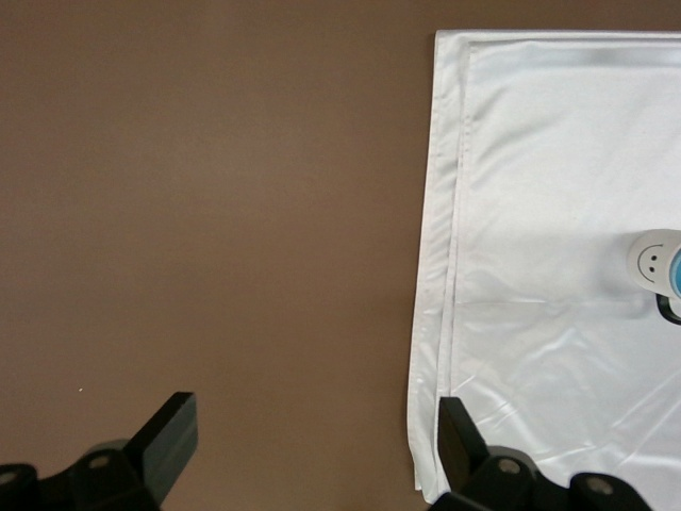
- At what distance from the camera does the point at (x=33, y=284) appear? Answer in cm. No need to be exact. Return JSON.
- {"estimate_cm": 63}
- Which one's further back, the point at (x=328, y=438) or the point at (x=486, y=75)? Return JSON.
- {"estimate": "point at (x=328, y=438)"}
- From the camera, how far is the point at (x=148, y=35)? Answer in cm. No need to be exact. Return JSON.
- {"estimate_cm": 56}
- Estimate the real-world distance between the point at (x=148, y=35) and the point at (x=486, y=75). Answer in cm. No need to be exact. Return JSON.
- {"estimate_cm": 46}
